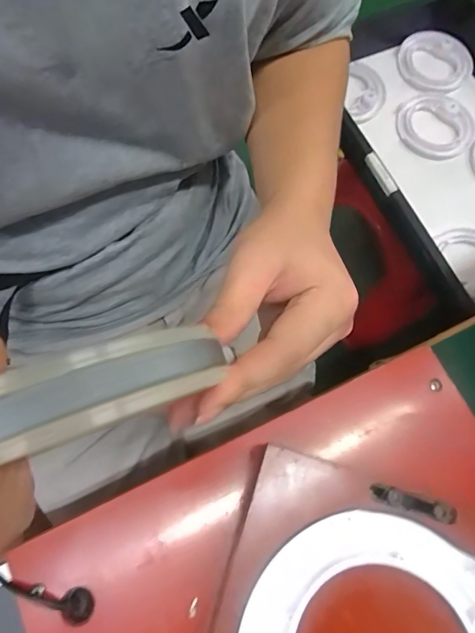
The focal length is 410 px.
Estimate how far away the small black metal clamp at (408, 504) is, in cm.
21.3
